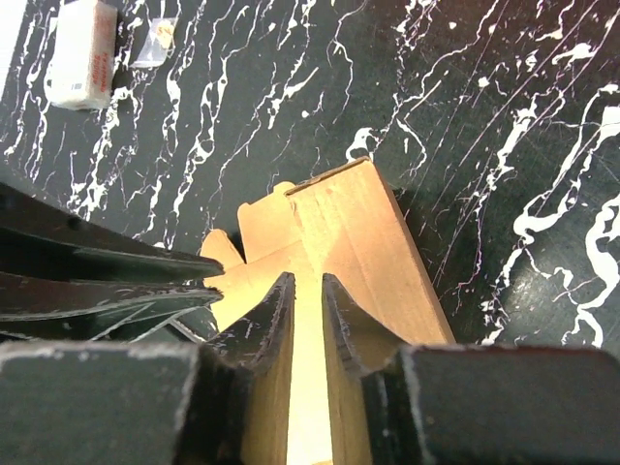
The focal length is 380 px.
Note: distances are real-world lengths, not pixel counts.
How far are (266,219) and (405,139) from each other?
0.128 meters

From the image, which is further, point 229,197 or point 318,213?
point 229,197

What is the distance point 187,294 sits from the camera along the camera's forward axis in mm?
209

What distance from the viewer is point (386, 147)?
28.4 cm

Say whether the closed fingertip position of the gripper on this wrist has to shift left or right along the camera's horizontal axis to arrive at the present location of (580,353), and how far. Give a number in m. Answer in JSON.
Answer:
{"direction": "right", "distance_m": 0.027}

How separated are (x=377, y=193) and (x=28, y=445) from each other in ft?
0.580

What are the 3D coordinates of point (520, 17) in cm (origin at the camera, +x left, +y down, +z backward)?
(-13.7, -14.4, -24.8)

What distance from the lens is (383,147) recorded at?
285 mm

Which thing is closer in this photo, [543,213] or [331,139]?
[543,213]

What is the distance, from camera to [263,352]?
7.5 cm

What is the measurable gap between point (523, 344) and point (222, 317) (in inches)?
9.40

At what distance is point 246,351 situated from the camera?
7.6cm

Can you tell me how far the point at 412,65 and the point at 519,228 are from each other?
0.139 m

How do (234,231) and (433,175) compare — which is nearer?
(433,175)

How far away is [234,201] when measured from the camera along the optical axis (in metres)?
0.344

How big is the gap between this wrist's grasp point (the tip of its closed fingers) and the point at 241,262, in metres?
0.195

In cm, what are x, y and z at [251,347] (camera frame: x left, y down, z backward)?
(1.3, 2.3, -7.9)

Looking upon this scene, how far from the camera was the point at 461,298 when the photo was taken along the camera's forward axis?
0.258 meters

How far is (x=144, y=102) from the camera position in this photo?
1.311 ft

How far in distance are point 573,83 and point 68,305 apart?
0.311 meters

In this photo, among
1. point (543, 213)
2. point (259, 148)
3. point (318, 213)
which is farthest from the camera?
point (259, 148)

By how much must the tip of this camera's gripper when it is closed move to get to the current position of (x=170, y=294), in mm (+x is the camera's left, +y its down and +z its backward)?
(75, 12, -55)

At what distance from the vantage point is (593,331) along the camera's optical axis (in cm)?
22.5

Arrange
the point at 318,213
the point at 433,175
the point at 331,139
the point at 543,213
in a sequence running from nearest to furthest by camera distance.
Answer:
the point at 318,213
the point at 543,213
the point at 433,175
the point at 331,139

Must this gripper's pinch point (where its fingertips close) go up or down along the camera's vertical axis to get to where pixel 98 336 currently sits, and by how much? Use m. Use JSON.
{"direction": "down", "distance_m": 0.037}

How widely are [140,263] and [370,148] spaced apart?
0.180 meters

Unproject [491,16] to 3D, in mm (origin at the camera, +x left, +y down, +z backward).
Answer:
(-121, -150, -255)
